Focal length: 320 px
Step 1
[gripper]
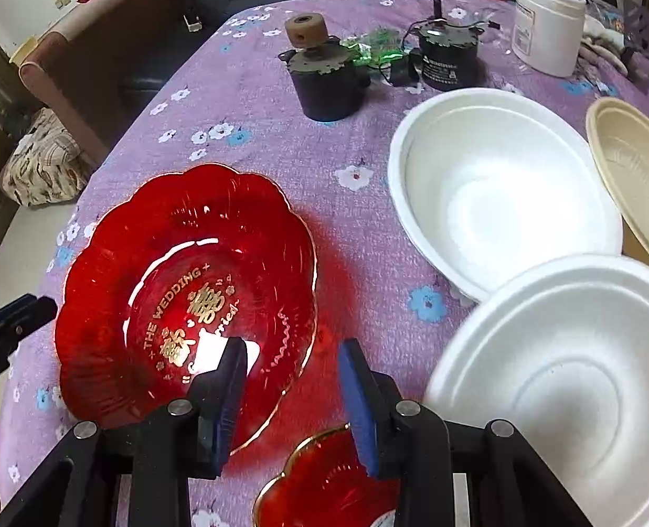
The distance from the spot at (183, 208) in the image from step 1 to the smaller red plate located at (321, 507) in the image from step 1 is 22.5 cm.
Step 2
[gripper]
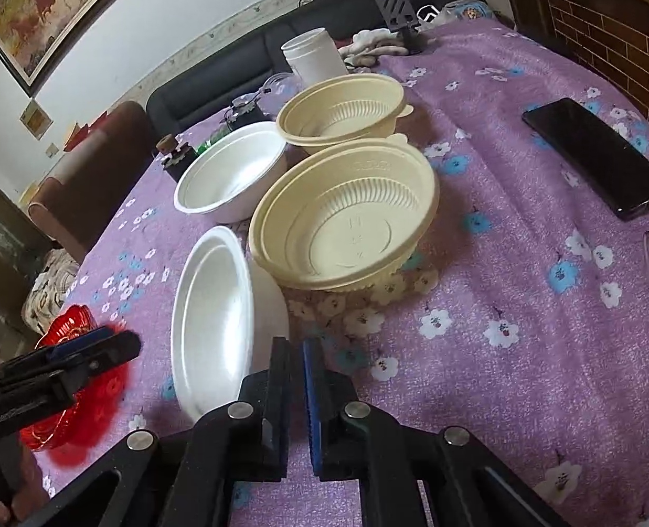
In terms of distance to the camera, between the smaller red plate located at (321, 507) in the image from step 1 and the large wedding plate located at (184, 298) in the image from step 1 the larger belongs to the large wedding plate.
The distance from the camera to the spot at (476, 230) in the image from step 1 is 20.0 cm.
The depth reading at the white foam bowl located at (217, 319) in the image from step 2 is 20.1 cm.
